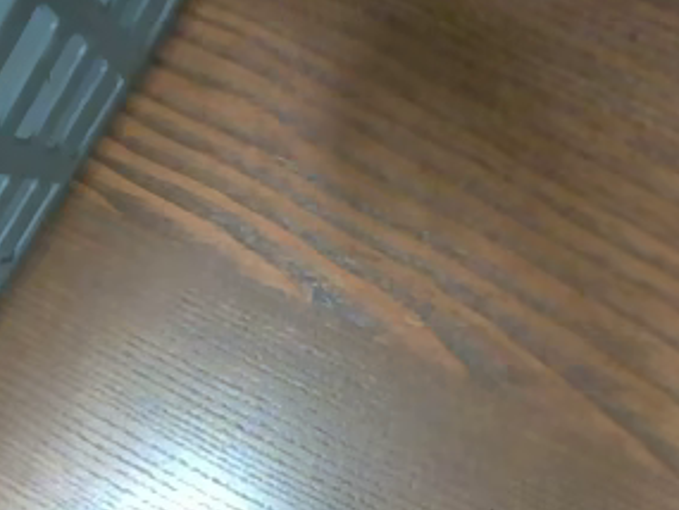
I want to know how far the spot at <422, 103> is from the camera. [cm]
It's 27.7 cm away.

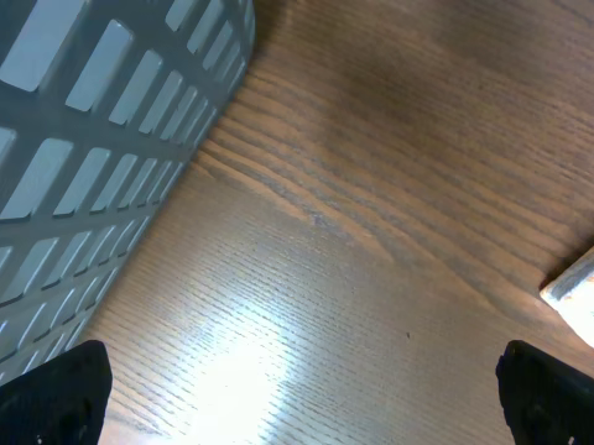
I want to know how far the spot at <228, 255> is from the camera. [cm]
It's 28.3 cm away.

